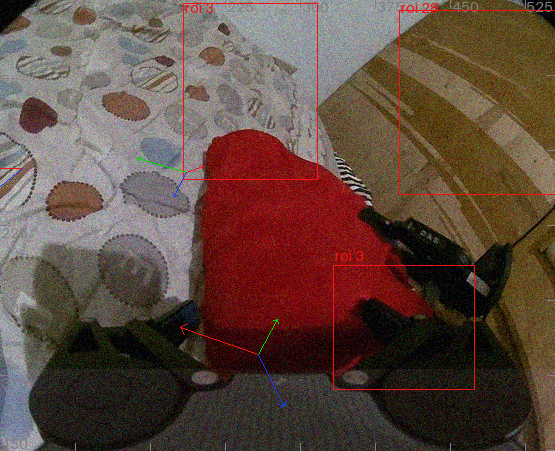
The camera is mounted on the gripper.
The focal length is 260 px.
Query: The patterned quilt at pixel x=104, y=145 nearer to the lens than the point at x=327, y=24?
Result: yep
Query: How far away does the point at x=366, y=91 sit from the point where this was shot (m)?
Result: 1.229 m
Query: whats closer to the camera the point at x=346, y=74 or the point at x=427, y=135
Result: the point at x=427, y=135
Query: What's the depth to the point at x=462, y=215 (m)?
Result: 0.723 m
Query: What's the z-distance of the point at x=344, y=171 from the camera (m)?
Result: 0.815 m
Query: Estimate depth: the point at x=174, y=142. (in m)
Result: 0.262 m
